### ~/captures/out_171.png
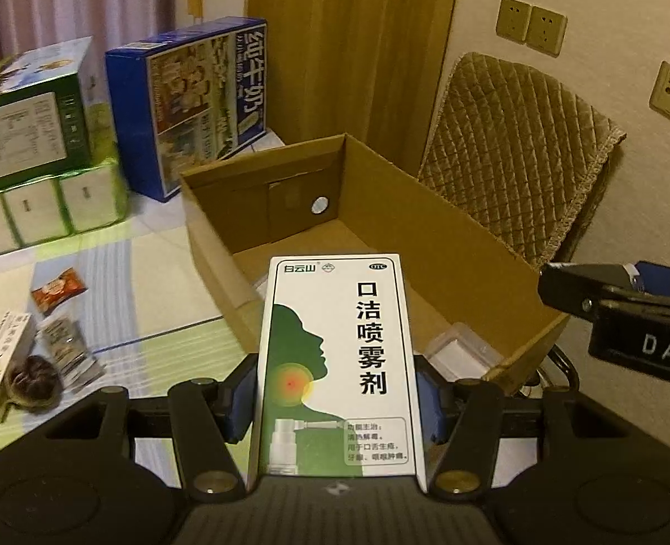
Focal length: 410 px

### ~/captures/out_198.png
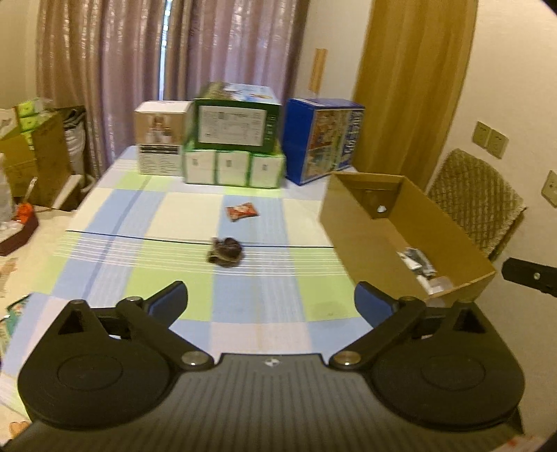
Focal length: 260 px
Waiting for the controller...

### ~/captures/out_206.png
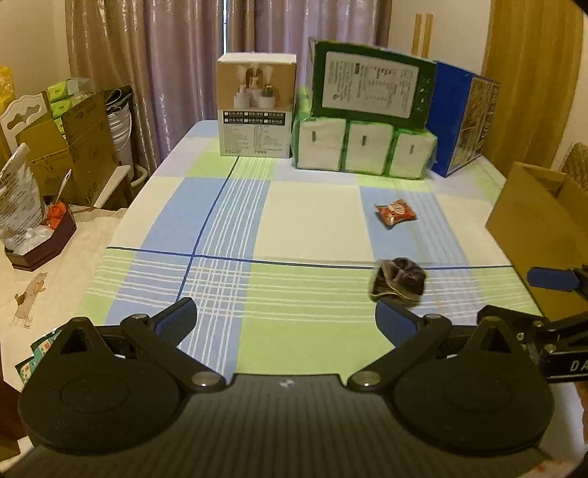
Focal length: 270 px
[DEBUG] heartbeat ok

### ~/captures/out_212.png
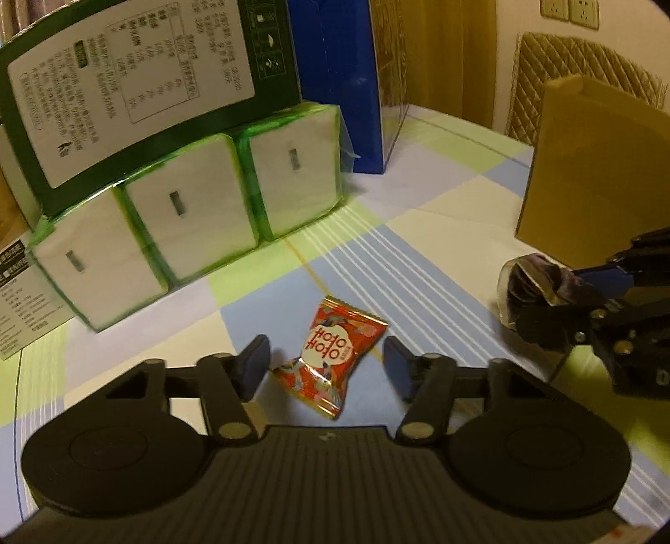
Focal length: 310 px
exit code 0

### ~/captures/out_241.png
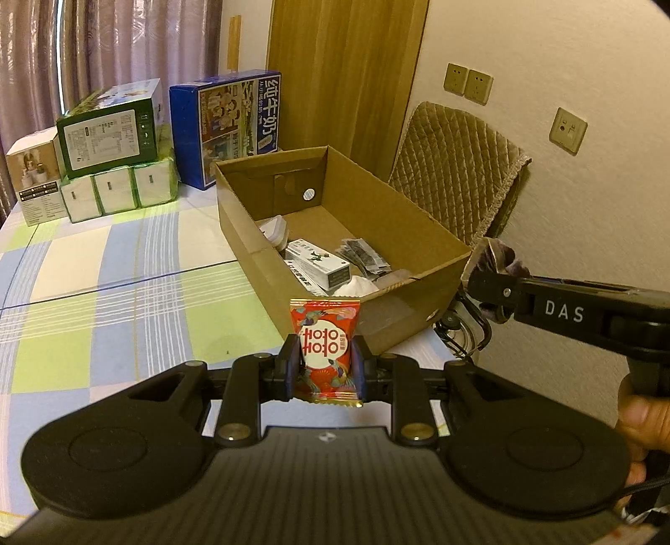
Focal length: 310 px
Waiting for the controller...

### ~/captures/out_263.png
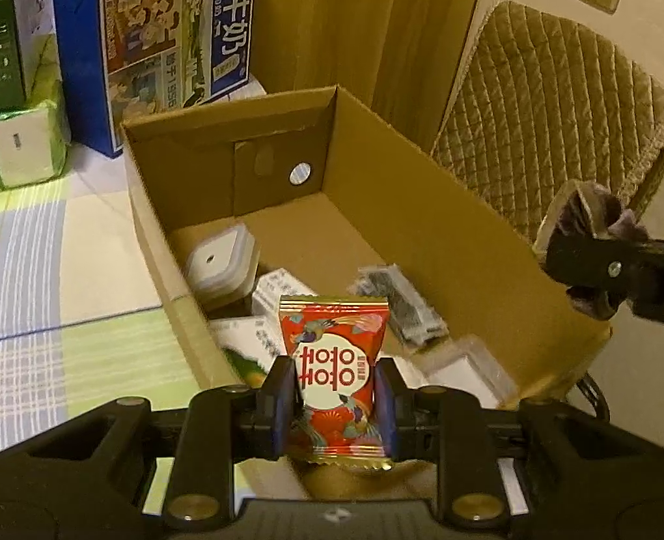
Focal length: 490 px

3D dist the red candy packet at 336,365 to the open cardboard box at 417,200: 269mm
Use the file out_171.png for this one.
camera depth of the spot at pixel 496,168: 794mm
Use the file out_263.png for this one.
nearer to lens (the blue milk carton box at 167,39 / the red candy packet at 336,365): The red candy packet
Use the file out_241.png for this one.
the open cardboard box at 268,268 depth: 335mm
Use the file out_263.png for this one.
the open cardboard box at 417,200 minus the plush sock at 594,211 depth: 232mm
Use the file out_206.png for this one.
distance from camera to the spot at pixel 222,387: 58mm
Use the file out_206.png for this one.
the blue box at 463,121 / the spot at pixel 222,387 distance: 554mm
